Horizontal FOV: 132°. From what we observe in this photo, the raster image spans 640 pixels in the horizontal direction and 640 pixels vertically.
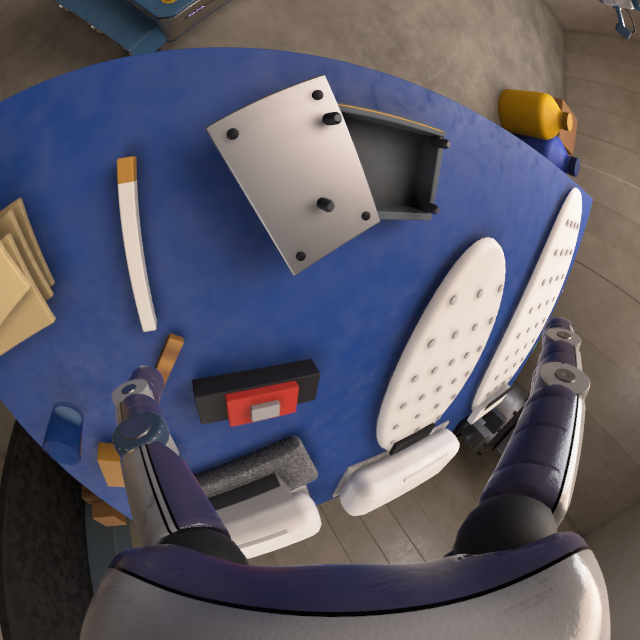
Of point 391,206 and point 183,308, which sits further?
point 391,206

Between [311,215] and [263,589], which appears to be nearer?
[263,589]

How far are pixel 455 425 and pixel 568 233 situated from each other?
36.14 inches

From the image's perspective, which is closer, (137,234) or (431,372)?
(137,234)

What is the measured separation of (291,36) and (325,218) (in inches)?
39.38

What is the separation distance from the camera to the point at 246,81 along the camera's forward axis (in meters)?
0.184

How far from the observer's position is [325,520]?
2.162m

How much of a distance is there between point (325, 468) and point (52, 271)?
74.6 cm

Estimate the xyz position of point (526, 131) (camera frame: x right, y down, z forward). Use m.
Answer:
(1.250, -1.141, 1.066)

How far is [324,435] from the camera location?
0.578 m

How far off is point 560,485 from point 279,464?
1.818ft

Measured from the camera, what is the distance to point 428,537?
1970 mm

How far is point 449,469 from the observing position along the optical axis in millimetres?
2614

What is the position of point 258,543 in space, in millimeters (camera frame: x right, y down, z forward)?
(-163, 591, 554)

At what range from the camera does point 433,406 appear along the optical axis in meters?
0.692

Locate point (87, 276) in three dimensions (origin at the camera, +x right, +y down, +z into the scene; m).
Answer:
(-0.240, -0.045, 0.213)

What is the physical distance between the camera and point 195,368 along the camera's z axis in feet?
1.103

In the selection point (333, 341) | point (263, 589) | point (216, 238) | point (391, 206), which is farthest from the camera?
point (333, 341)

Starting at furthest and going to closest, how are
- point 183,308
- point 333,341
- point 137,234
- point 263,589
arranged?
point 333,341 > point 183,308 > point 137,234 > point 263,589

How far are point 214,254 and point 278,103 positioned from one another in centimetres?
16.3

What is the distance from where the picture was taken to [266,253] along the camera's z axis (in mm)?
297

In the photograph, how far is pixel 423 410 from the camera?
67.1 cm

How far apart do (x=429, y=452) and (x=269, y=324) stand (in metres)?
0.797
